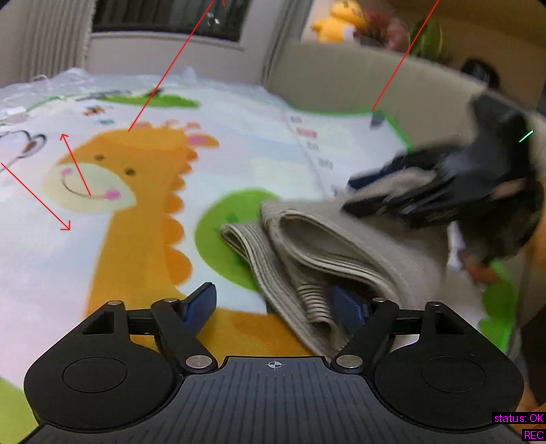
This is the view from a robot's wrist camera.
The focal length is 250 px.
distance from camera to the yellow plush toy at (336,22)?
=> Around 95.0 cm
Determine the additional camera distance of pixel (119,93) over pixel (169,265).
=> Around 37.5 cm
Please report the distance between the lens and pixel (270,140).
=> Around 49.7 cm
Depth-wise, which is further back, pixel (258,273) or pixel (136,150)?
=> Pixel (136,150)
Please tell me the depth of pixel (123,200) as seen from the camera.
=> Around 22.9 cm
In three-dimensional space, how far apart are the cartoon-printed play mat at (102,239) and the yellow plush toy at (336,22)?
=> Around 135.7 cm
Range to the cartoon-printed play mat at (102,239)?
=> Around 18.3 cm
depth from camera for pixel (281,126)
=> Around 60.8 cm
